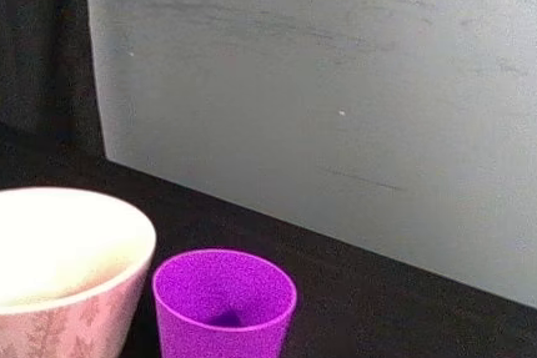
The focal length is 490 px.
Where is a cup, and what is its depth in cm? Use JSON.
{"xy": [225, 302], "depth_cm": 25.7}
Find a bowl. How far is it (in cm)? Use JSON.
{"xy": [20, 281], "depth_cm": 31.9}
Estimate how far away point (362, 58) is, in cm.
66.9
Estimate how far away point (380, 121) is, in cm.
68.6
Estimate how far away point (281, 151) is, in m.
0.792
